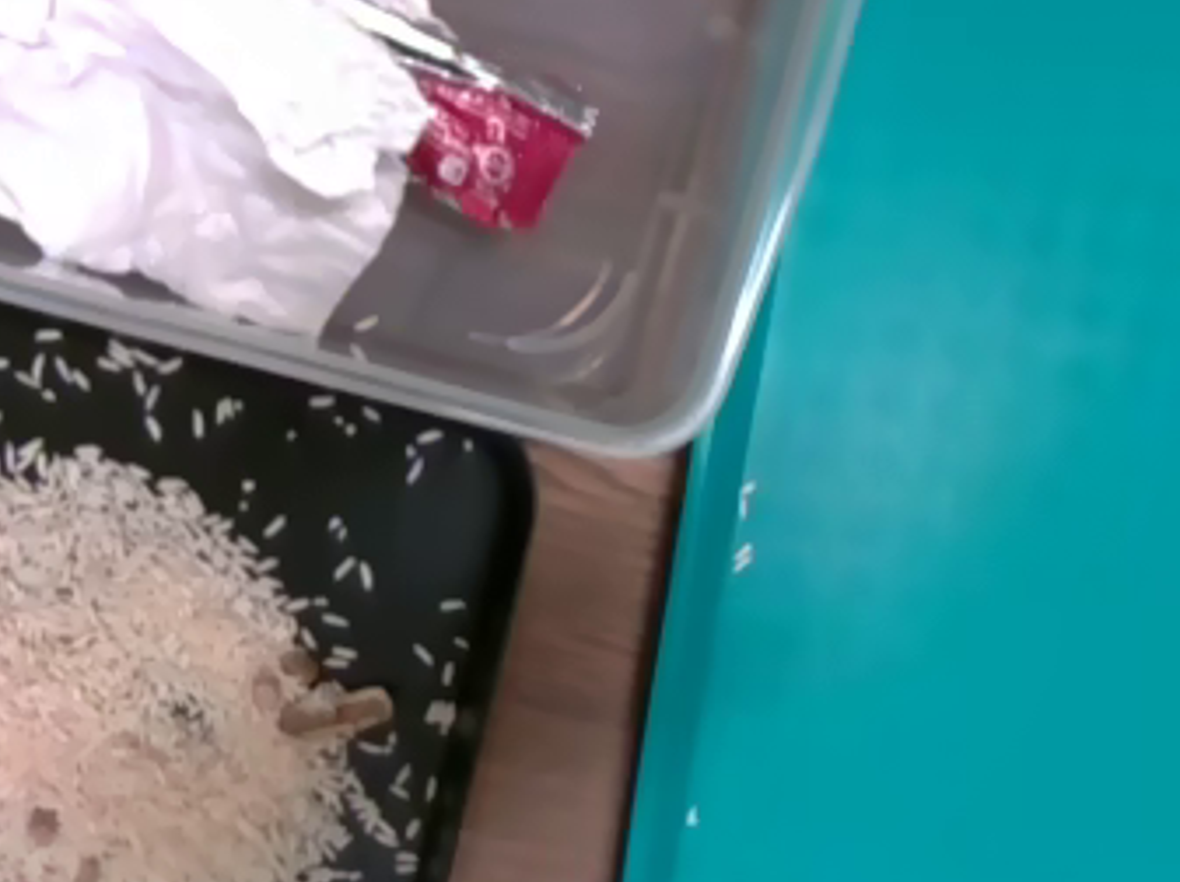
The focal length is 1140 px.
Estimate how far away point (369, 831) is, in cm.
31.9
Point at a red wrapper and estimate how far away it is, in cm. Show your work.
Location: (488, 159)
Edge pixels: (449, 203), (506, 95)
Span in pixels = sqrt((506 - 449)^2 + (203 - 95)^2) = 122 px
Physical span ≈ 2.8 cm
Depth = focal length * physical span / span in pixels = 1140 * 2.8 / 122 = 26.2 cm
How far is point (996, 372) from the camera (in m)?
0.326
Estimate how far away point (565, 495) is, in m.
0.315
